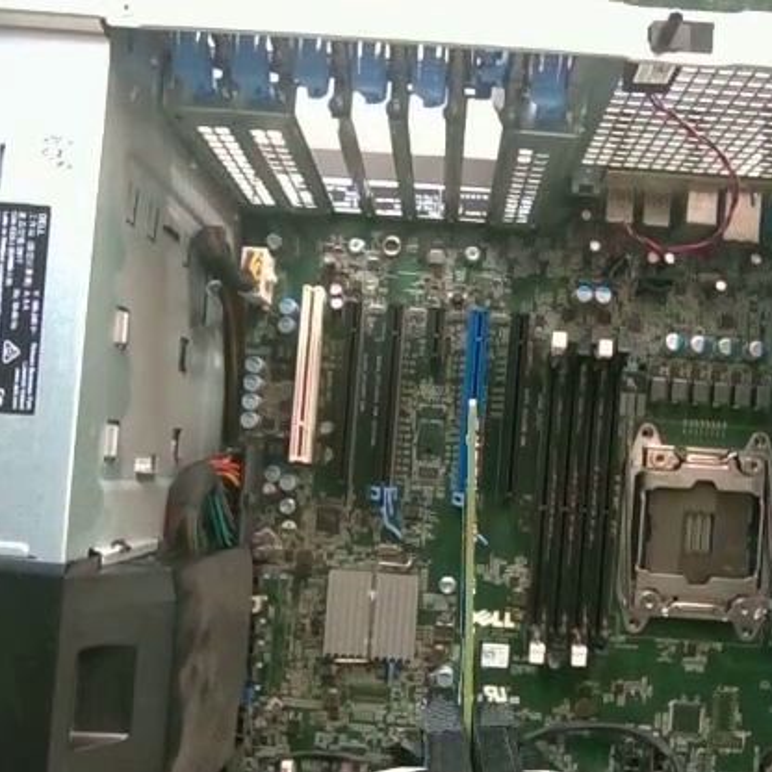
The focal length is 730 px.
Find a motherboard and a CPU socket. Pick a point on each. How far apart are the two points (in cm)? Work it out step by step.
Motherboard: pixel (626, 372), depth ≈ 36.4 cm
CPU socket: pixel (700, 520), depth ≈ 36.0 cm
Gap across the image ≈ 8.2 cm
Depth gap = 36.4 - 36.0 = 0.4 cm
Straight-line distance = √(gap across the image² + depth gap²) = √(8.2² + 0.4²) = 8.2 cm
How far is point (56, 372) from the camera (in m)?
0.222
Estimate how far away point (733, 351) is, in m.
0.363
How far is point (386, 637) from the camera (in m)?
0.358
